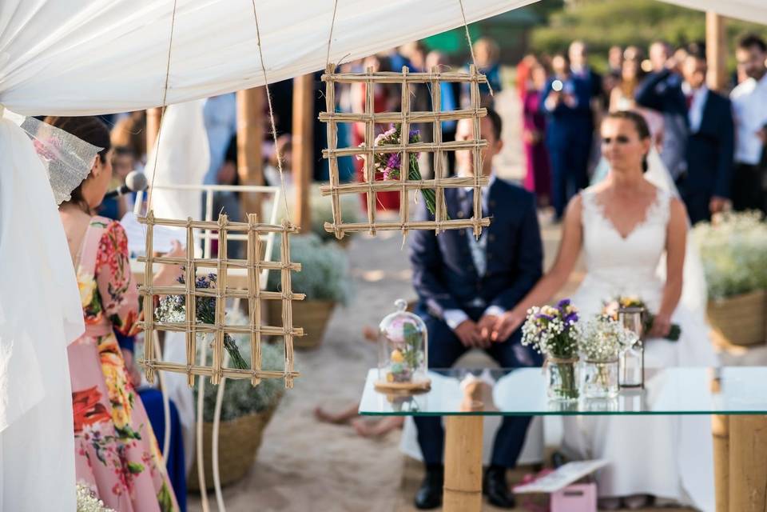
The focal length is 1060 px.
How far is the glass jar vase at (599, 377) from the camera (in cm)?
329.9
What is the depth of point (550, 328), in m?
3.348
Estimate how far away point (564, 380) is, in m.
3.299
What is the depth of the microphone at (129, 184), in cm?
325.8
